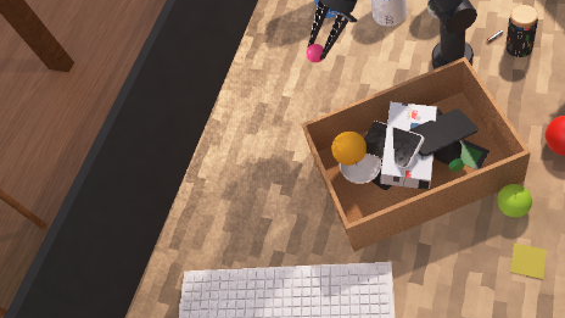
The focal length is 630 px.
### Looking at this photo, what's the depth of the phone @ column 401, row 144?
Somewhere near 1.25 m.

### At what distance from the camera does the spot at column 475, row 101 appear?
1.36 m, roughly.

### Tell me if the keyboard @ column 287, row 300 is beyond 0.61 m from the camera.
Yes

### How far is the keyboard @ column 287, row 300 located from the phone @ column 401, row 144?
I'd say 0.38 m.

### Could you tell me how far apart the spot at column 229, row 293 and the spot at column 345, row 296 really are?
0.24 m or so.

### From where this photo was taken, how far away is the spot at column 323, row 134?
About 1.38 m from the camera.

